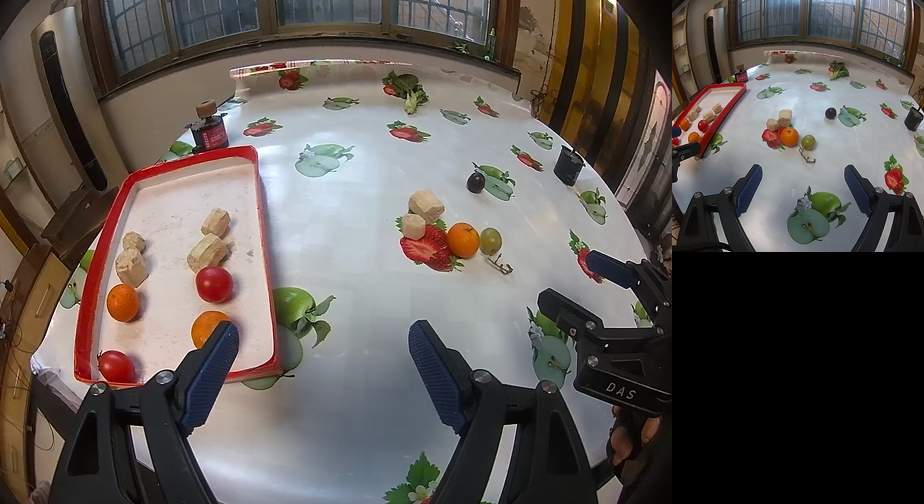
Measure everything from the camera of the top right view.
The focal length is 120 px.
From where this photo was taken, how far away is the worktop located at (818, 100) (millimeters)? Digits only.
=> 342
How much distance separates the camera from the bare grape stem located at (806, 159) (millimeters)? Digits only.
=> 204
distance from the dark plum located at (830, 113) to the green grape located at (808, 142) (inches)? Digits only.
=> 4.2
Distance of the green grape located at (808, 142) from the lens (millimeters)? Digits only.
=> 209
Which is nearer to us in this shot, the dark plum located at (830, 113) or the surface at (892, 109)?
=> dark plum located at (830, 113)
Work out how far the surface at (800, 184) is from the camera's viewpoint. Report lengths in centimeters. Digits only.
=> 17.0
